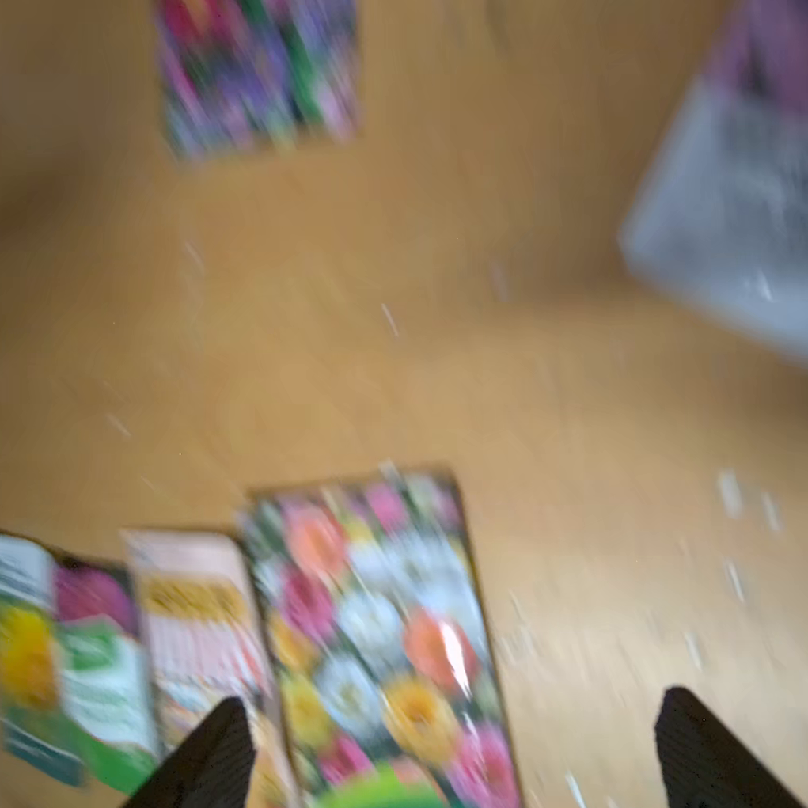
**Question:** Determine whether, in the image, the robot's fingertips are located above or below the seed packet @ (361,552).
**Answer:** In the image, the robot's fingertips are below the seed packet @ (361,552).

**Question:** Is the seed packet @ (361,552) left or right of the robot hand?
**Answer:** Going by the photo, left.

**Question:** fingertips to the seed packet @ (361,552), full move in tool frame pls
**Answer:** Move the gripper 3.5 cm left, 5.8 cm down and 11.2 cm forward.

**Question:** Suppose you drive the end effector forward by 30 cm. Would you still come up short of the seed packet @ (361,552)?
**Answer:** no

